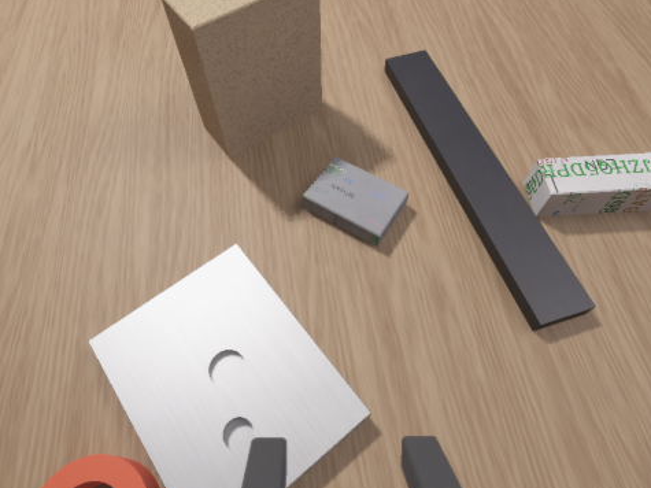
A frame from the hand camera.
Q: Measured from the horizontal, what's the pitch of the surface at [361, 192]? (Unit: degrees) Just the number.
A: 0
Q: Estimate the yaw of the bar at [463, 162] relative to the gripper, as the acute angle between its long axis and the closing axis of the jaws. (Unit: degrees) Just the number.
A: 74
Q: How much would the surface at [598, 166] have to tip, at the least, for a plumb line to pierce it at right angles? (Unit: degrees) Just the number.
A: 0
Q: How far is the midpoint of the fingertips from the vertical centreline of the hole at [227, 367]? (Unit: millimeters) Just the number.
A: 71
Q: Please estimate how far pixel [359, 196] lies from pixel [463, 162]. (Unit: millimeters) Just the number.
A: 74
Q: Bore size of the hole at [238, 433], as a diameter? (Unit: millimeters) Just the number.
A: 15
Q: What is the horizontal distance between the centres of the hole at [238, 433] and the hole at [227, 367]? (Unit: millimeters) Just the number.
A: 31
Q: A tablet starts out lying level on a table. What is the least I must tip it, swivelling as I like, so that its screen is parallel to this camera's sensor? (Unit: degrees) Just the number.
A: 29
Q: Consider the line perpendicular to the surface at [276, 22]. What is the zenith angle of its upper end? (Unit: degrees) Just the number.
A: 90
